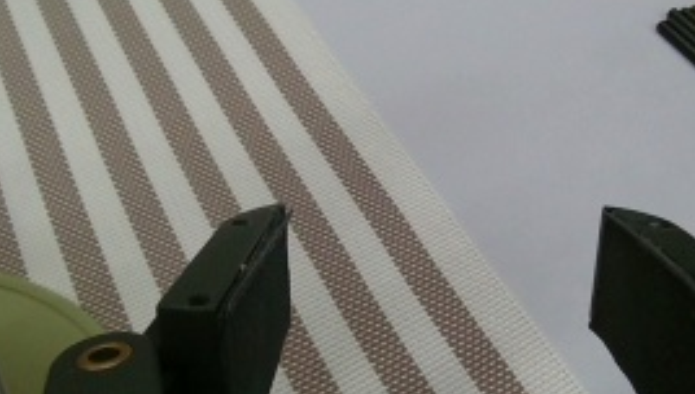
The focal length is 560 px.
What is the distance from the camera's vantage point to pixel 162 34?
23.9 centimetres

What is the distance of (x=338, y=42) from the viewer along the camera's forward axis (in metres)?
0.23

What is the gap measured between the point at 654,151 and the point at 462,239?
0.08 m

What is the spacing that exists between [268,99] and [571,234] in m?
0.12

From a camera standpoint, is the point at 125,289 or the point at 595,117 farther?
the point at 595,117

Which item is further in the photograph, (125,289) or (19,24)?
(19,24)

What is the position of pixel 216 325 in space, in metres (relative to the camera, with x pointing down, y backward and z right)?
(0.016, -0.070, -0.016)

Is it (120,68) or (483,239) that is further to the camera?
(120,68)

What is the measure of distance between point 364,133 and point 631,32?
0.12 metres

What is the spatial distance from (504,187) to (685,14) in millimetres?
121

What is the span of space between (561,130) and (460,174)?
4.3 cm

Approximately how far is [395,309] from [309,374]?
0.104 ft

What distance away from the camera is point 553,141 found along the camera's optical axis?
0.20m

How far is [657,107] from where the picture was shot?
20.6 cm

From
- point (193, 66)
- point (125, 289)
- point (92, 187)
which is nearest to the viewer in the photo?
point (125, 289)

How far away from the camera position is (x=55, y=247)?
0.624ft

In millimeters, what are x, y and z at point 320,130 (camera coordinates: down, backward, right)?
(-24, -209, -9)

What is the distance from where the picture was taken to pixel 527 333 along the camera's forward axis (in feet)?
0.54

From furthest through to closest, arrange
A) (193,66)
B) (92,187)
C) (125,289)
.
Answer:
(193,66) → (92,187) → (125,289)

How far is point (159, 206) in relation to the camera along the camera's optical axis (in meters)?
0.20

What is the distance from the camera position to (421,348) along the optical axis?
16.4 cm

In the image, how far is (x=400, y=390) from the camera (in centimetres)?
15.8

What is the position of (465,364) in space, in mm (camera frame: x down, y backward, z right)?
(49, -161, 35)
